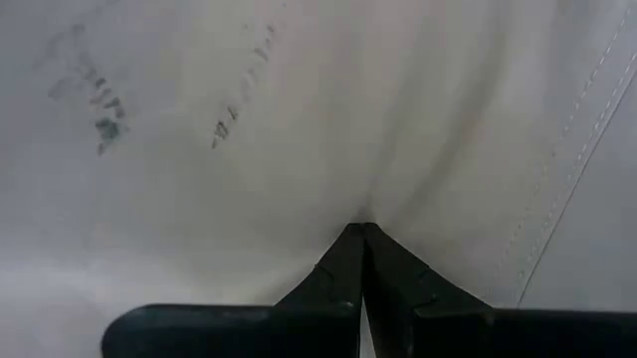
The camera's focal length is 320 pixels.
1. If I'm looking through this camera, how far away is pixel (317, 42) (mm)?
I'd say 97 millimeters.
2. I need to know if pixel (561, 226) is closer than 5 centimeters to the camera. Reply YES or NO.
NO
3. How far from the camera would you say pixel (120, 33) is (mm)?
It's about 96 millimeters away.
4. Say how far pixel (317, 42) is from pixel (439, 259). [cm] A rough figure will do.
Somewhere around 8 centimeters.
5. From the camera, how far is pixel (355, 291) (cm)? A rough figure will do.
Pixel (355, 291) sits about 6 centimeters away.
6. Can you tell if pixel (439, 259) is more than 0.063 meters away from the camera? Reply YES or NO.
YES
